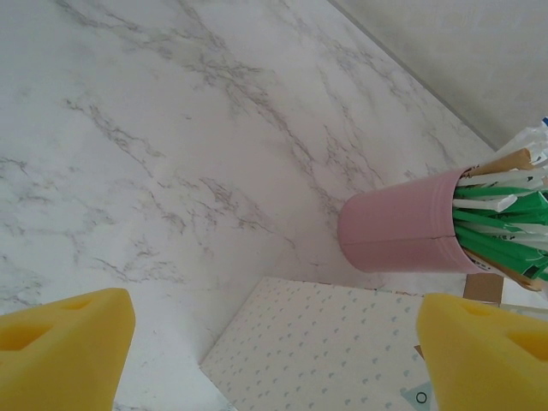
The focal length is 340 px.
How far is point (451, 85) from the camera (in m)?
0.57
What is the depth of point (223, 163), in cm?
36.4
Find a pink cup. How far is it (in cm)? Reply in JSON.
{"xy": [395, 229], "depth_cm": 34.3}
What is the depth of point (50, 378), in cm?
6.3
